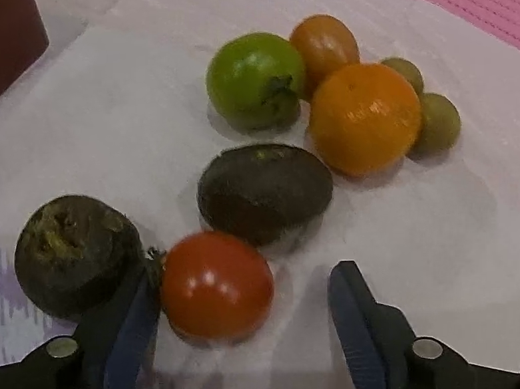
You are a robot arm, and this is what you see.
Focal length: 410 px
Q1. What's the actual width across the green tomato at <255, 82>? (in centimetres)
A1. 3.6

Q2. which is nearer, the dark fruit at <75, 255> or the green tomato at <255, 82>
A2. dark fruit

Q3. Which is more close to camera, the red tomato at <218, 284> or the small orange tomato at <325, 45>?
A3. red tomato

